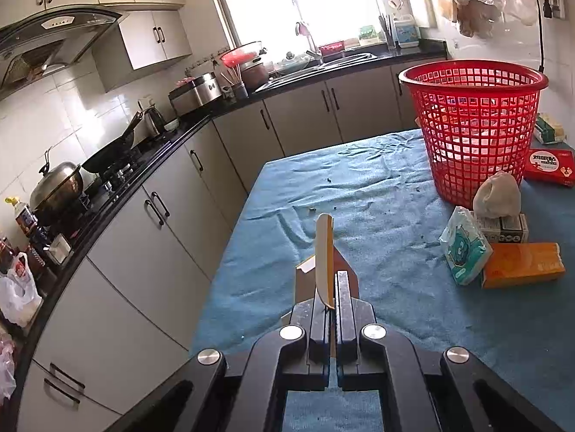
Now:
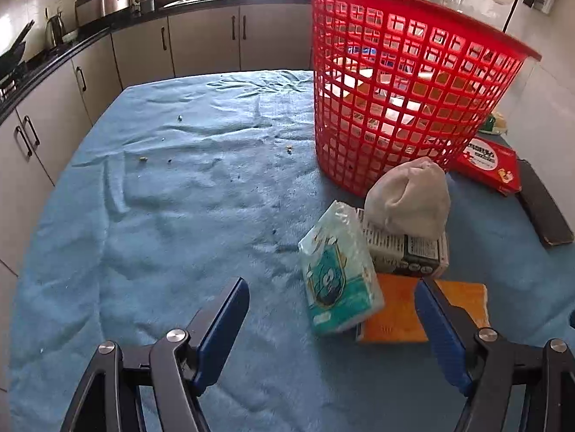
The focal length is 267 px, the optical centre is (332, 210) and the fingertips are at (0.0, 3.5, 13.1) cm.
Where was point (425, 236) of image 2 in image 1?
[509, 215]
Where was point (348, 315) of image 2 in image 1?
[474, 262]
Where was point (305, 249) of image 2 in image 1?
[444, 240]
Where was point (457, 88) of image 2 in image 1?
[505, 124]
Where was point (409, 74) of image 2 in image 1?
[476, 125]
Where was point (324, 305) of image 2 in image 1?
[461, 265]
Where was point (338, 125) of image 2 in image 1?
[447, 165]
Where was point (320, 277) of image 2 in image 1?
[456, 249]
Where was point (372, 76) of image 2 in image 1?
[459, 131]
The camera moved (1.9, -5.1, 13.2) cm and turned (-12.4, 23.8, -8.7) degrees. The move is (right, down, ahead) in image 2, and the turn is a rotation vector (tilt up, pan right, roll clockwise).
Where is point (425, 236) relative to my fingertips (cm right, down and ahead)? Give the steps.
Match in image 1: (509, 215)
Lens distortion: too large to triangulate
Estimated depth ≈ 16.7 cm
Right of the camera ≈ 6.1 cm
Down from the camera ≈ 1.7 cm
Offset = (right, down, depth) − fingertips = (6.1, 1.7, 16.7) − (0.0, 3.5, 13.1) = (6.1, -1.8, 3.6) cm
If I closed now, would that point be between the fingertips? no
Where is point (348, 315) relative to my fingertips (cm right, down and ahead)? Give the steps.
Match in image 1: (474, 262)
Lens distortion: large, but it mostly cancels out here
With the camera's turn undone = (474, 262) rotated by (12.4, -23.8, 8.7) degrees = (346, 211)
Shift in y = 211 − 315 = -104 px
Pixels from centre = 211 − 210 = 1 px
Depth = (focal length × move down − pixels from centre × move ahead) ÷ shift = (267 × (-5.1) − 1 × 13.2) ÷ (-104) = (-1361.7 − 13.2) ÷ (-104) = -1374.9 ÷ (-104) = 13.2 cm
Right of the camera ≈ 0.8 cm
Down from the camera ≈ 5.5 cm
Offset = (right, down, depth) − fingertips = (0.8, 5.5, 13.2) − (0.0, 3.5, 13.1) = (0.8, 2.0, 0.1) cm
If I closed now, would that point be between the fingertips? no
